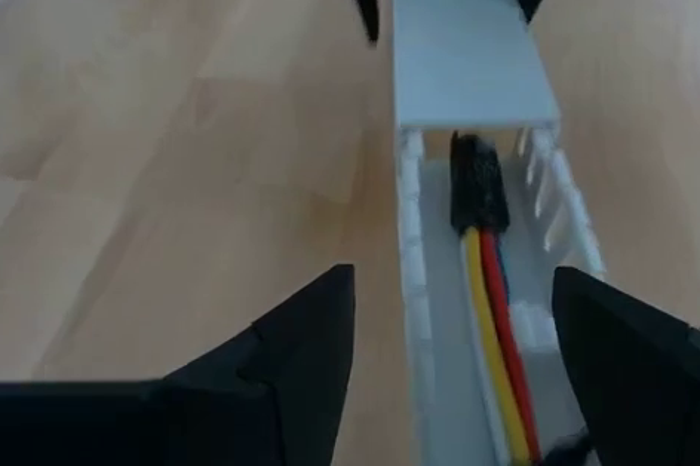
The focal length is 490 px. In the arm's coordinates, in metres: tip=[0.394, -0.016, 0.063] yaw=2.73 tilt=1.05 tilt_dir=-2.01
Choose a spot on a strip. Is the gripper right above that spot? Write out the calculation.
Strip: pixel (459, 42)
Spot straight below the gripper: (430, 367)
Gap right in the image ≈ 0.008 m
Gap up in the image ≈ 0.099 m
Image right, in the arm's axes = (cos(yaw), sin(yaw)) = (cos(2.73), sin(2.73)) = (-0.916, 0.400)
Image up, in the arm's axes = (-sin(yaw), cos(yaw)) = (-0.400, -0.916)
Move = gap right × image right + gap up × image up = 0.008 × (-0.916, 0.400) + 0.099 × (-0.400, -0.916) = (-0.047, -0.087) m
Goal = tip + move = (0.394, -0.016) + (-0.047, -0.087) = (0.347, -0.103) m
Distance to move = √((-0.047)² + (-0.087)²) = 0.099 m
Lined up (within 0.02 m)? 0.099 ≥ 0.02, so no
